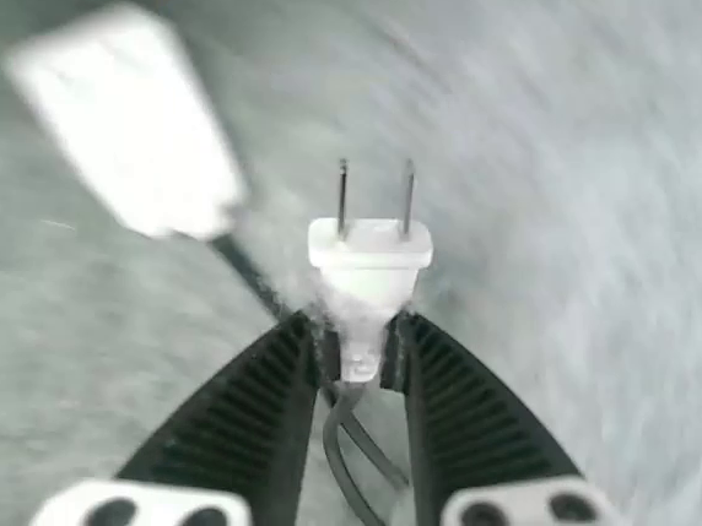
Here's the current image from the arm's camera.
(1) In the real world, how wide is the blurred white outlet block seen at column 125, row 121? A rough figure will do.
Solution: About 4 cm
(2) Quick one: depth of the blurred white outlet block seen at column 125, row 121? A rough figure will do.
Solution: About 15 cm
